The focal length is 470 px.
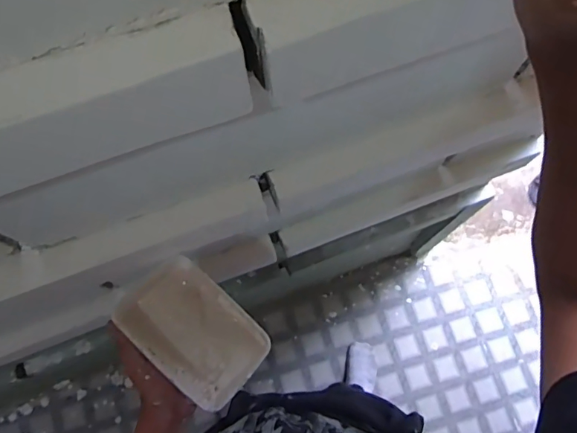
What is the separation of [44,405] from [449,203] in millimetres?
1307

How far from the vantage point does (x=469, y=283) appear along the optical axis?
5.313ft

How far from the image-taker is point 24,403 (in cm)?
140.1

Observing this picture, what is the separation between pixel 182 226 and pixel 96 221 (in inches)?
3.76

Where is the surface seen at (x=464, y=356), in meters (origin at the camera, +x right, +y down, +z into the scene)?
(0.571, 0.455, 1.533)

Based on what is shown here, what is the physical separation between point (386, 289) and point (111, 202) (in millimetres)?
1233

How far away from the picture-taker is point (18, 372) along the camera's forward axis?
1001mm

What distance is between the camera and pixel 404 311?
158.5cm

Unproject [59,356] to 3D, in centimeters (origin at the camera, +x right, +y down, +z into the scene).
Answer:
(-48.8, 29.9, 100.9)

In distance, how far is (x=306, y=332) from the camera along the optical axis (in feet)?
5.07

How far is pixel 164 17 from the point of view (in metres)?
0.29

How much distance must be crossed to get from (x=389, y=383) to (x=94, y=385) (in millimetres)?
913

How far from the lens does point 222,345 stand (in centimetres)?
57.4

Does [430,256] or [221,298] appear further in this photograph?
[430,256]

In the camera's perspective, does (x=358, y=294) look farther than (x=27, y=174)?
Yes

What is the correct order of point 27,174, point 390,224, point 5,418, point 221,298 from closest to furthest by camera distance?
point 27,174, point 221,298, point 390,224, point 5,418

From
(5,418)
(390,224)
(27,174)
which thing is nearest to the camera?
(27,174)

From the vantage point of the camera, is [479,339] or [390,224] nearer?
[390,224]

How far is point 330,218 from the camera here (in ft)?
2.75

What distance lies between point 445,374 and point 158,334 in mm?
1212

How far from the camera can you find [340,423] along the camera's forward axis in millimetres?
550

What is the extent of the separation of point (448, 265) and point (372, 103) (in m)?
1.22

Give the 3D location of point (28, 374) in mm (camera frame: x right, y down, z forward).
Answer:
(-553, 336, 1005)
